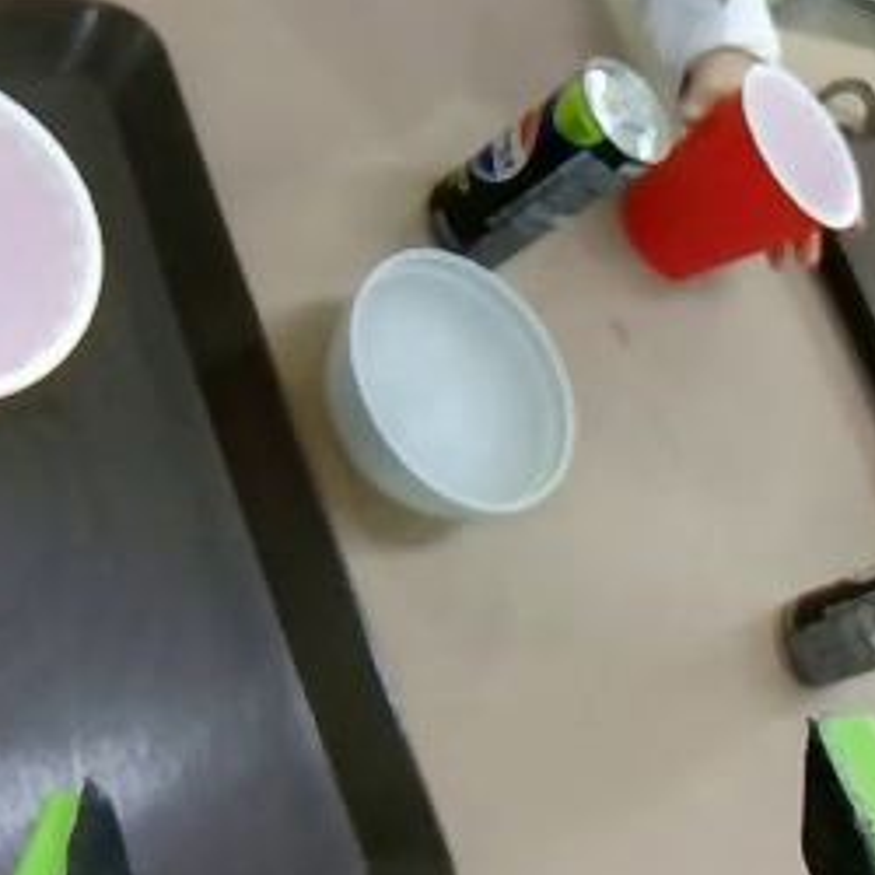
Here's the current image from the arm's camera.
(1) Which border of the frame, left or right, lies furthest from the red cup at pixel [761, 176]?
Solution: left
(2) With 12 o'clock as straight ahead, which is closer to the direction of the red cup for a viewer at the camera looking where it looks: 3 o'clock or 9 o'clock?
Solution: 3 o'clock
